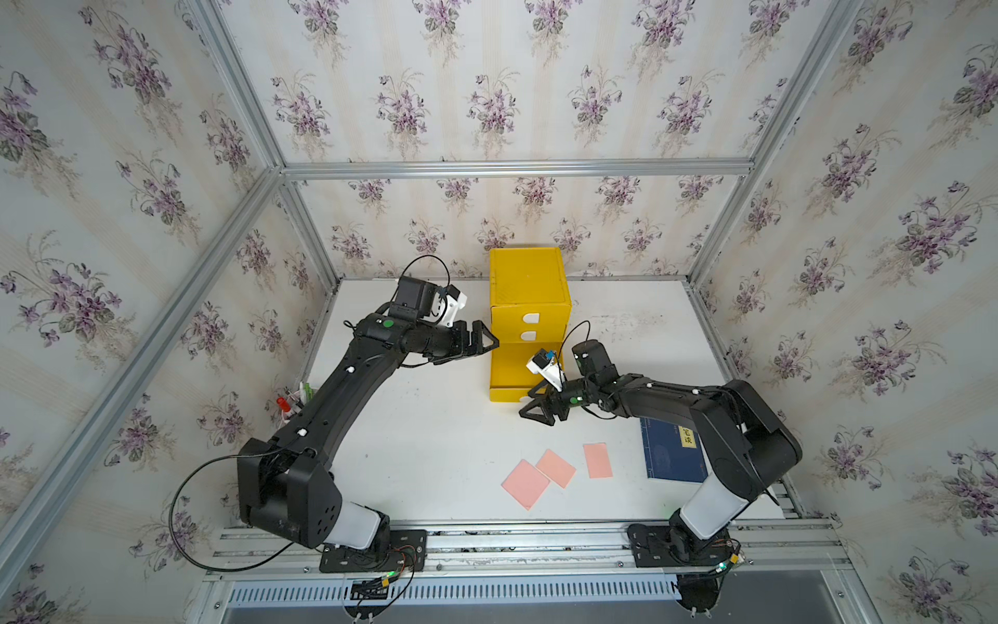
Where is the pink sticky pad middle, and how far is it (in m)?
(559, 470), 0.863 m
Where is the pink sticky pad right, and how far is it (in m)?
(598, 462), 0.868 m
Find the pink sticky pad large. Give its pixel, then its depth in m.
(527, 484), 0.838 m
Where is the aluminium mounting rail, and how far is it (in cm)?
(457, 552), 75.8 cm
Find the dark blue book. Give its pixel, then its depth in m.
(667, 458), 0.860 m
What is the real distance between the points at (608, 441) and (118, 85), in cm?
110.0
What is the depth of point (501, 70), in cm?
82.7
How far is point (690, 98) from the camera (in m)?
0.877
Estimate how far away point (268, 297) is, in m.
0.958
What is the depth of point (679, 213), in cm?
110.5
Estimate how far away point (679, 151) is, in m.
0.965
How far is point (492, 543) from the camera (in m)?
0.764
